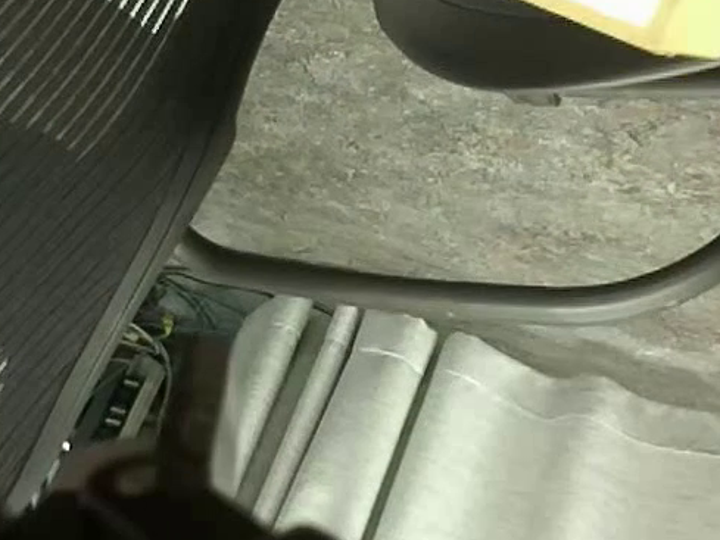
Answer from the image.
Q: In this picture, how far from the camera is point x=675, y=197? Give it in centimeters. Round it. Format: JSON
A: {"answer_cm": 149}
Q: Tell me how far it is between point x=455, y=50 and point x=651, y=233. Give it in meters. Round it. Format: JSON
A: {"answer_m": 0.90}
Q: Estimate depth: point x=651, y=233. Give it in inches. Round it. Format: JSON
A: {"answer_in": 62}
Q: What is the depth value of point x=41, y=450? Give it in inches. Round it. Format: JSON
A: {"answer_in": 28}
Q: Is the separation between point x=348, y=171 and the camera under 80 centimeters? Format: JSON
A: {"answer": false}
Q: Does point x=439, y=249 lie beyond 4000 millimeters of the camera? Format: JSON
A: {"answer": false}
